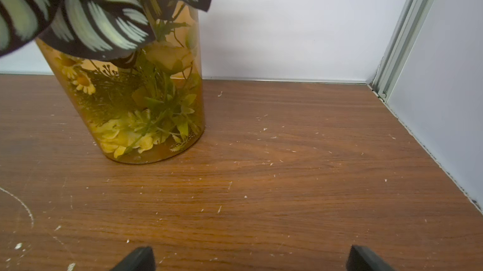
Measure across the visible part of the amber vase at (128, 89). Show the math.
True span ~ 14.1 cm
Opposite edges: (75, 108), (200, 64)
Span in pixels = sqrt((200 - 75)**2 + (108 - 64)**2) = 133 px
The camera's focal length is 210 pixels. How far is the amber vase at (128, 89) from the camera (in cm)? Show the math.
Distance = focal length * true span / span in pixels = 210 * 14.1 / 133 = 22.3 cm
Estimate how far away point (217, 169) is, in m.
0.26
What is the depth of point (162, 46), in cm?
20.6
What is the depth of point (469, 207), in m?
0.22
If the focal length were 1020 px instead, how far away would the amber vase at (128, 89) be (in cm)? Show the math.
Distance = focal length * true span / span in pixels = 1020 * 14.1 / 133 = 108.1 cm
